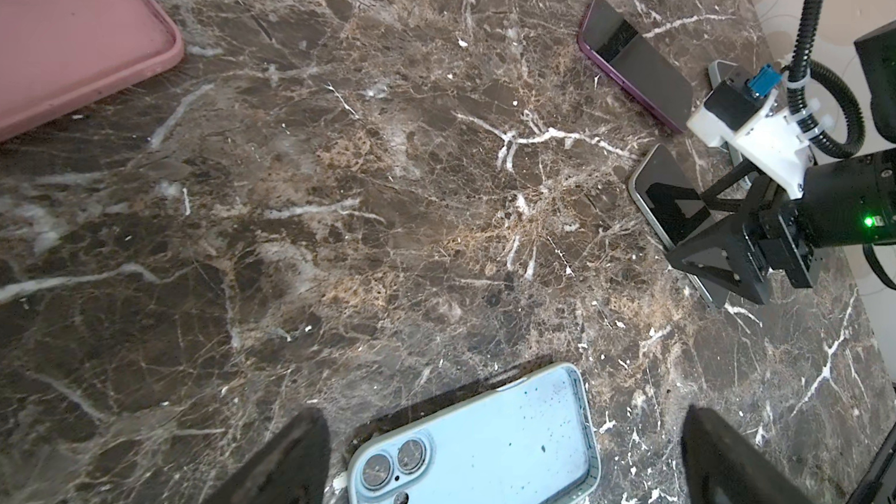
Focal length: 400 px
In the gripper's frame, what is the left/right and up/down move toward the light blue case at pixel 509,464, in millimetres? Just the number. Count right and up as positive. (4, -144)
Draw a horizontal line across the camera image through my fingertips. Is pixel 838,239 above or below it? Above
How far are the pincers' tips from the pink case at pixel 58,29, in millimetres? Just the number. 249
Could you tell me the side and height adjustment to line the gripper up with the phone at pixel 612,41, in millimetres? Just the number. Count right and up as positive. (106, 51)
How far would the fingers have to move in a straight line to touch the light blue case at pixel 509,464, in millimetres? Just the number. 167
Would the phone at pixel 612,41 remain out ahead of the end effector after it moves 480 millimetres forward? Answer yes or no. No
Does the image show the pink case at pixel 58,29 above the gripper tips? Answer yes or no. Yes
